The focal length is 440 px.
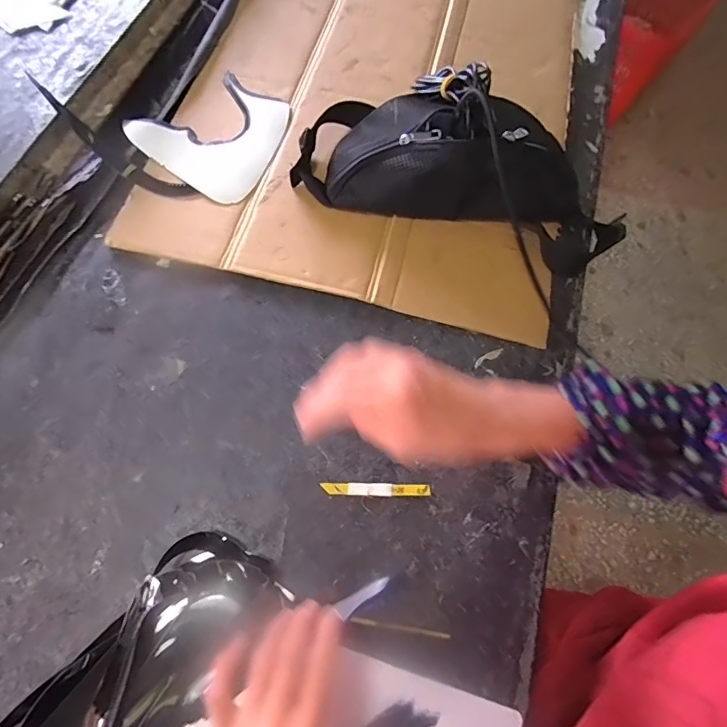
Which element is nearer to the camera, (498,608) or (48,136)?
(498,608)

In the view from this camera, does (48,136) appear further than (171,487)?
Yes

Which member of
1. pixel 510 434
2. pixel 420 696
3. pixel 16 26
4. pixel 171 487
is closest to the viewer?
pixel 510 434

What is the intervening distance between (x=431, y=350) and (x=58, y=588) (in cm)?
38.3

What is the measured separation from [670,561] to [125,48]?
1481 millimetres

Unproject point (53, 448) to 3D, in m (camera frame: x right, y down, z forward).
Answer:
(-0.283, 0.078, 0.405)

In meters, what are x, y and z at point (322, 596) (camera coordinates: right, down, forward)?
(-0.034, 0.191, 0.364)

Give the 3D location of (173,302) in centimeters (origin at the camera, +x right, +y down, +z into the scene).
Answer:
(-19.5, -6.3, 45.6)

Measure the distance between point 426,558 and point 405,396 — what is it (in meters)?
0.182

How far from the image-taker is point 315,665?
0.295 meters

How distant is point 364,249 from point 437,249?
80mm

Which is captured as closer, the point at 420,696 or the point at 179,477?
the point at 420,696

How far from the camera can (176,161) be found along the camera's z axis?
0.521 metres

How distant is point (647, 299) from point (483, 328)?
1300 millimetres

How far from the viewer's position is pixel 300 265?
466 millimetres

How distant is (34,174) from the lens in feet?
1.537

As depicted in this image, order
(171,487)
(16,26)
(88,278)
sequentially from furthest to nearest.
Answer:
(16,26), (88,278), (171,487)

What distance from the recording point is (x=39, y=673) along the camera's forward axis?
1.122 feet

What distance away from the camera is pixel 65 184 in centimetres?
51.4

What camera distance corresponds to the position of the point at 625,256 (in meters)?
1.492

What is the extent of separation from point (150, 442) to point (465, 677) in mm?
332

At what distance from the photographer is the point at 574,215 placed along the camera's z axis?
52.3 cm

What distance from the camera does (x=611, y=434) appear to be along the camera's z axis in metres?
0.312
